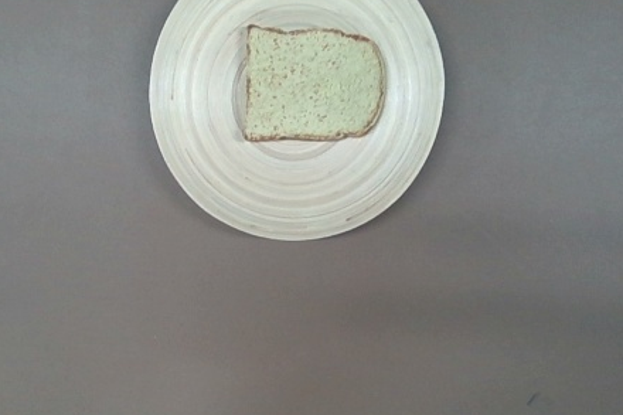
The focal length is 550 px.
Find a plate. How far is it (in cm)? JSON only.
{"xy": [278, 189], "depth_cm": 60.3}
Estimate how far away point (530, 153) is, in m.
0.599
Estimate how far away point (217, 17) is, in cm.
56.5
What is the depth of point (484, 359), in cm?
64.9
